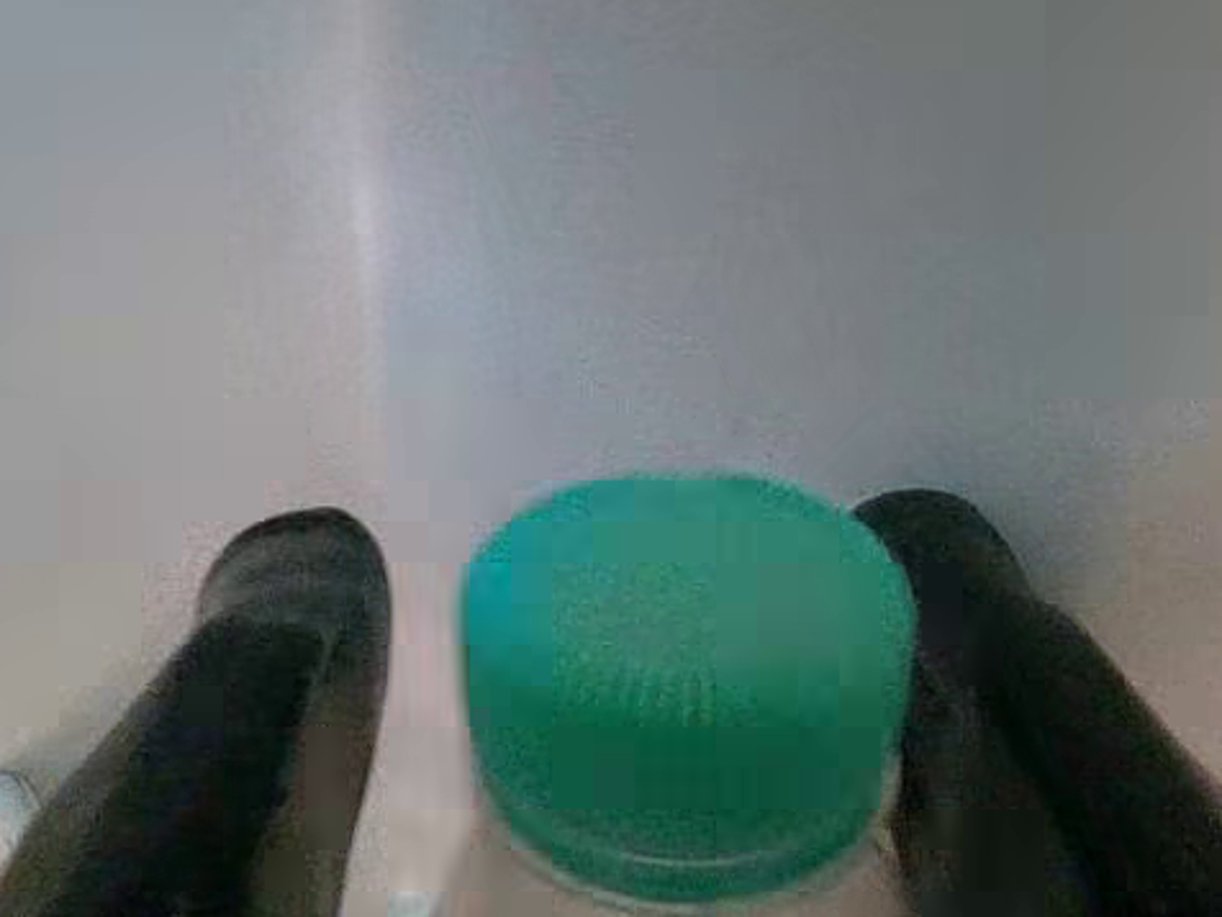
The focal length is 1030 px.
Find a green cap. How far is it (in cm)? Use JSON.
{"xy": [686, 679], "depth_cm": 6.7}
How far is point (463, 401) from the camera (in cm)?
10.8
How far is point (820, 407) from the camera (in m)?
0.100
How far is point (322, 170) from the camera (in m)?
0.097
